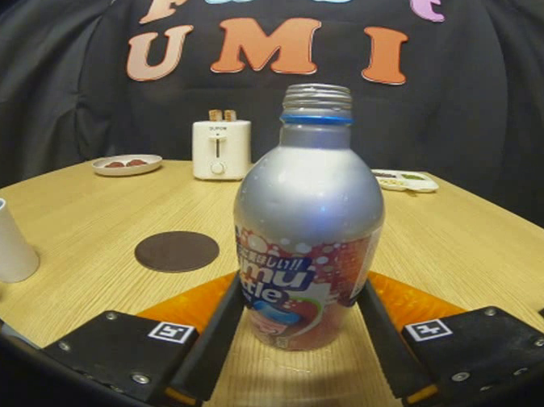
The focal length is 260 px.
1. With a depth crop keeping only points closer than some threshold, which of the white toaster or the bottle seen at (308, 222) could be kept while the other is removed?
the bottle
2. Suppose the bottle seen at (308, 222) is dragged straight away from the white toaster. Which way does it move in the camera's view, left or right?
right
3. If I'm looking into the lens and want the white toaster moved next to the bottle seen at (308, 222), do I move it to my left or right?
left
